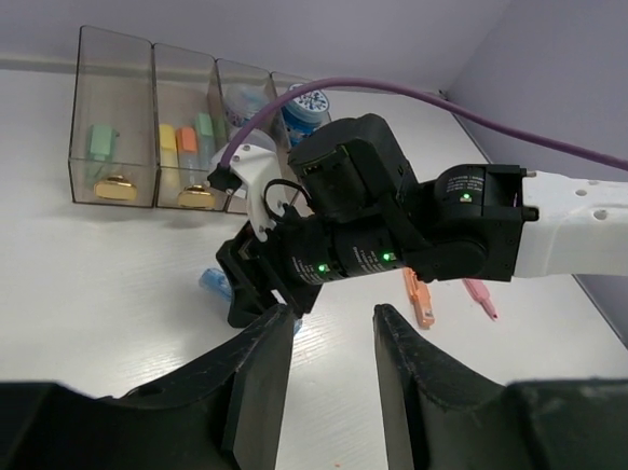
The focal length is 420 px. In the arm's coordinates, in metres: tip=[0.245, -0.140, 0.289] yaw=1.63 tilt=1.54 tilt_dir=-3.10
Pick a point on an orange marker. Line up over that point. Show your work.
Orange marker: at (418, 293)
Going straight down, the gripper lands at: (204, 468)
Offset right in the picture ≈ 0.232 m
Offset up in the picture ≈ 0.231 m
Picture right, in the arm's axes = (cos(yaw), sin(yaw)) = (cos(1.63), sin(1.63)) = (-0.059, 0.998)
Picture up, in the arm's axes = (-sin(yaw), cos(yaw)) = (-0.998, -0.059)
Move = offset right * picture right + offset up * picture up = 0.232 * (-0.059, 0.998) + 0.231 * (-0.998, -0.059) = (-0.244, 0.218) m
New position = tip + move = (0.245, -0.140) + (-0.244, 0.218) = (0.001, 0.078) m
Distance to move = sqrt((-0.244)^2 + 0.218^2) = 0.327 m
Lined up before the move (within 0.02 m)? 0.327 >= 0.02, so no
